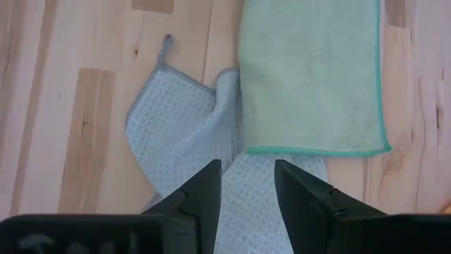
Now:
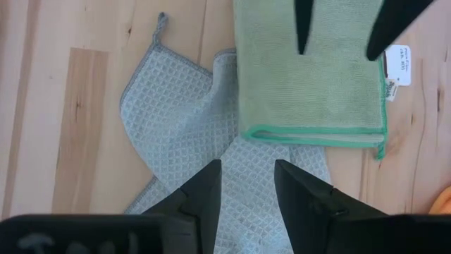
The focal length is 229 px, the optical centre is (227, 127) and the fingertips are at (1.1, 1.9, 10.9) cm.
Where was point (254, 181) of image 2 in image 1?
[257, 198]
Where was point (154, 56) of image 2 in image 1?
[160, 75]
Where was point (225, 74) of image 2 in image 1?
[229, 93]
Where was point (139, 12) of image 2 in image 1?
[146, 33]
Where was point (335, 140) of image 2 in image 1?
[336, 157]
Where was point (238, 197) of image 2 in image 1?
[241, 214]
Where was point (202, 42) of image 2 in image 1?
[206, 62]
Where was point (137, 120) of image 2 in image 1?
[142, 137]
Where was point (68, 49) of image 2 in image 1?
[77, 69]
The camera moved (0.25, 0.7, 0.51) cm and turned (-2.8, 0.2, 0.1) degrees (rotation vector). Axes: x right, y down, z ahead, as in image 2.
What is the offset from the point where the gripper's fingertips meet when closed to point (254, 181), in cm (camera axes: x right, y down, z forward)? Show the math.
In image 1: (257, 198)
Lens distortion: small
Without the rotation = (257, 198) rotated by (2.8, -0.2, -0.1) degrees = (256, 186)
Shift in y = 186 - 181 = 5 px, too small to triangulate
Estimated depth ≈ 24.4 cm
Right of the camera = (x - centre x) * depth / focal length = (254 - 227) * 24.4 / 229 = 2.9 cm
Down from the camera = (y - centre y) * depth / focal length = (181 - 127) * 24.4 / 229 = 5.8 cm
From the fingertips = (right, down, depth) - fingertips = (2.9, 5.8, 24.4) - (1.1, 1.9, 10.9) = (1.8, 3.9, 13.5) cm
Between the fingers? no
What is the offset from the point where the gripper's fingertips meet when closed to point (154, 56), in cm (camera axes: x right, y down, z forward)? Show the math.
In image 1: (160, 75)
Lens distortion: small
Without the rotation = (160, 75) rotated by (2.8, -0.2, -0.1) degrees = (158, 63)
Shift in y = 63 - 56 = 7 px, too small to triangulate
Estimated depth ≈ 24.2 cm
Right of the camera = (x - centre x) * depth / focal length = (154 - 227) * 24.2 / 229 = -7.7 cm
Down from the camera = (y - centre y) * depth / focal length = (56 - 127) * 24.2 / 229 = -7.5 cm
From the fingertips = (right, down, depth) - fingertips = (-7.7, -7.5, 24.2) - (1.1, 1.9, 10.9) = (-8.8, -9.4, 13.3) cm
Between the fingers? no
